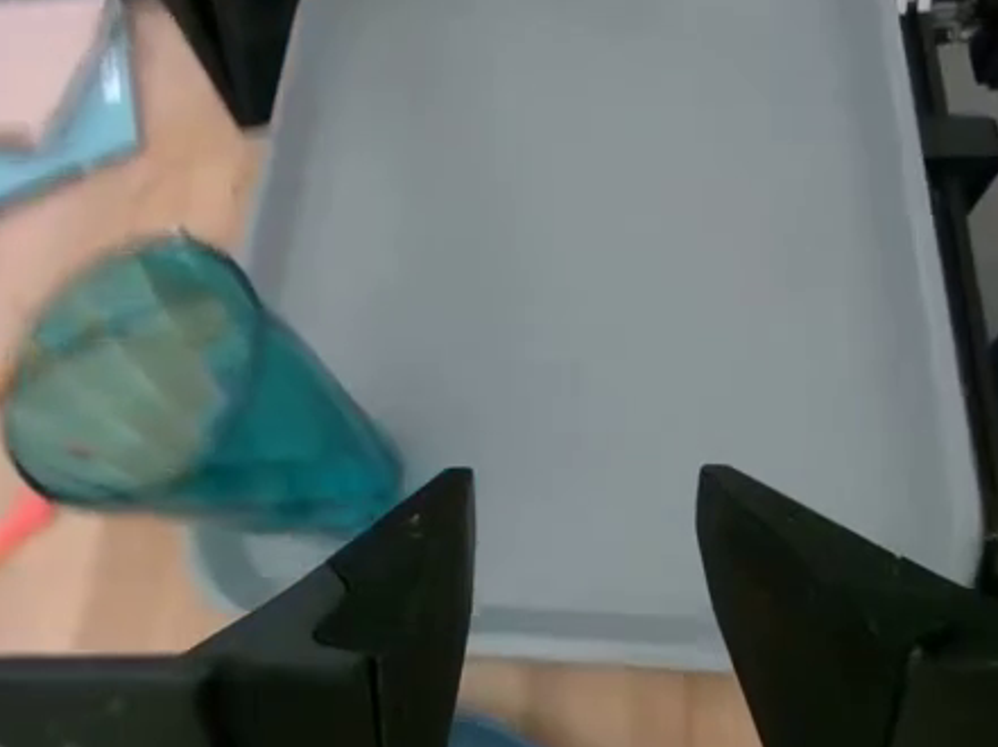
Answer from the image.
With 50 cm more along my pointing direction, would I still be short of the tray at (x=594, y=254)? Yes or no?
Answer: No.
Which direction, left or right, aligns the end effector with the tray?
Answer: right
